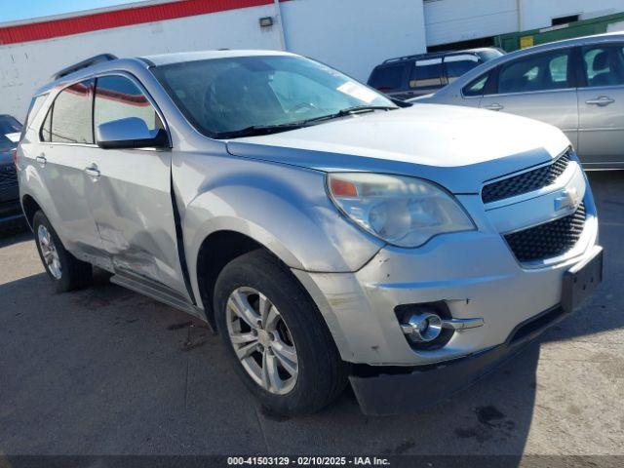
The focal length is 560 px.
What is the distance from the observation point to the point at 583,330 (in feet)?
10.3

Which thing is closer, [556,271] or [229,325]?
[556,271]

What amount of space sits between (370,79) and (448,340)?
9.48 meters

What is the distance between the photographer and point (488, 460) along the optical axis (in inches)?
87.9

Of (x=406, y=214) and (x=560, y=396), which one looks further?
(x=560, y=396)

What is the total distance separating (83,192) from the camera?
3.79 metres

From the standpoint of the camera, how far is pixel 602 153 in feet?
19.3

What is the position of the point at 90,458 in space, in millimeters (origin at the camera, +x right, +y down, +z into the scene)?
(-1028, 1042, 2588)

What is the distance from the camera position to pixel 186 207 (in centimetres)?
280

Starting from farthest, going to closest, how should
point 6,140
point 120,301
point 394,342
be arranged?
point 6,140 > point 120,301 > point 394,342

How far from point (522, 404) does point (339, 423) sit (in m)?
0.84

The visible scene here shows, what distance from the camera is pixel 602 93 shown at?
5820 millimetres

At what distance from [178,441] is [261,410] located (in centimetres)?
42

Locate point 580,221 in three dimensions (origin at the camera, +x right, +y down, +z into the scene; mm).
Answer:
(1250, -57, 2598)

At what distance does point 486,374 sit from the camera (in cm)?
226

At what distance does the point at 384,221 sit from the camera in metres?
2.13

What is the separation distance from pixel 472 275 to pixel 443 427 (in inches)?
31.6

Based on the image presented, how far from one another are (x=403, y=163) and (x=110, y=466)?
73.2 inches

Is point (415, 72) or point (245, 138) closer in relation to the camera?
point (245, 138)

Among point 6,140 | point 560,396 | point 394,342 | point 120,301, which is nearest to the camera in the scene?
point 394,342

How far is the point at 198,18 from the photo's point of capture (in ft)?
61.0

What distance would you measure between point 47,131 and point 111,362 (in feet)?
6.71

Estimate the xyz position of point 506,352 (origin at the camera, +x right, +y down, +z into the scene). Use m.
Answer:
(0.79, 0.48, 2.26)
